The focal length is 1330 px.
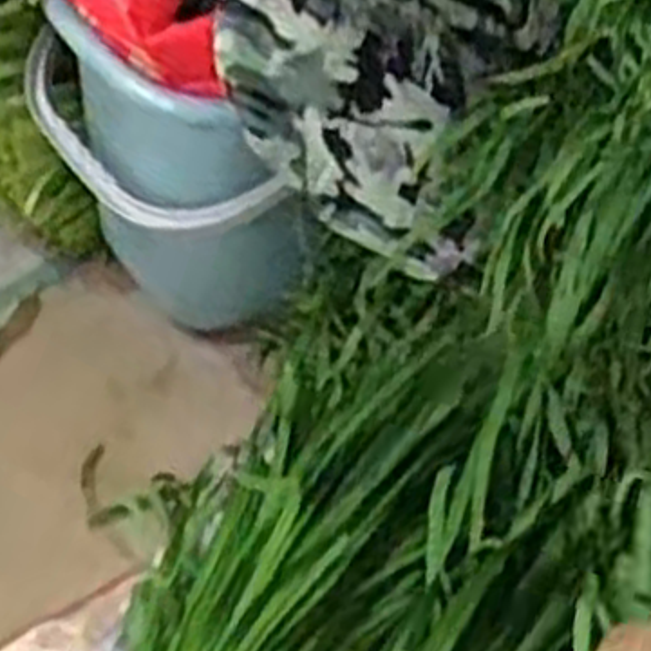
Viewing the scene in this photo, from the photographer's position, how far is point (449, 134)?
0.853m

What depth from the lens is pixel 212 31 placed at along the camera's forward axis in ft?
2.705

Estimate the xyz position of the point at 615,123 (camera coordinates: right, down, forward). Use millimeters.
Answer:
(184, -127, 831)

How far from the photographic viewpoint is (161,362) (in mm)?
1048

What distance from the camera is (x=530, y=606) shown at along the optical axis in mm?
818

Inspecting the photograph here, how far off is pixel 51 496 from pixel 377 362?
249mm

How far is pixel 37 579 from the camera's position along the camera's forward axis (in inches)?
35.68

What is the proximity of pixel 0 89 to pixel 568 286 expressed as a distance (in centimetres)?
48.6

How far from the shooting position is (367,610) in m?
0.805

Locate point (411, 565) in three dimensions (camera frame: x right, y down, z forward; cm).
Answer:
(5.2, 14.3, 82.4)

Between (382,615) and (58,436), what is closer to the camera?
(382,615)

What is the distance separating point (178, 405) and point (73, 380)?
0.271ft

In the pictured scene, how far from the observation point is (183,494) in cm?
93.2

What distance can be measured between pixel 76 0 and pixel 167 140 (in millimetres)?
113

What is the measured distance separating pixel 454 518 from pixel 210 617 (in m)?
0.174

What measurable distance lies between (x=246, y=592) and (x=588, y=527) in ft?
0.686

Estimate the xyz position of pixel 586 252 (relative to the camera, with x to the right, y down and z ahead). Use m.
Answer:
(0.163, -0.046, 0.828)

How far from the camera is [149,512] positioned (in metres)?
0.925

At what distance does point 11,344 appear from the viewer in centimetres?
106.2
